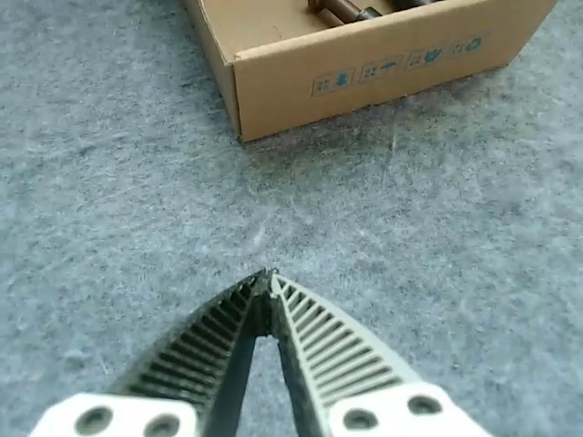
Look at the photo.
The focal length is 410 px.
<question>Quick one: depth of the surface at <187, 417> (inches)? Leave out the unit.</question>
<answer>2.9</answer>
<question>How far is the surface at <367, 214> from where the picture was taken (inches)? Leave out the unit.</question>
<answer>7.1</answer>
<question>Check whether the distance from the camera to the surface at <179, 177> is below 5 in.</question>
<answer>no</answer>
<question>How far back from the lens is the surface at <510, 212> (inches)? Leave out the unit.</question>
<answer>7.1</answer>
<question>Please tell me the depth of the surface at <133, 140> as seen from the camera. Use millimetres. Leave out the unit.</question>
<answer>192</answer>
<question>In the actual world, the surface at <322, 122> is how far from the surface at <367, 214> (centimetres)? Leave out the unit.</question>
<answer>5.1</answer>
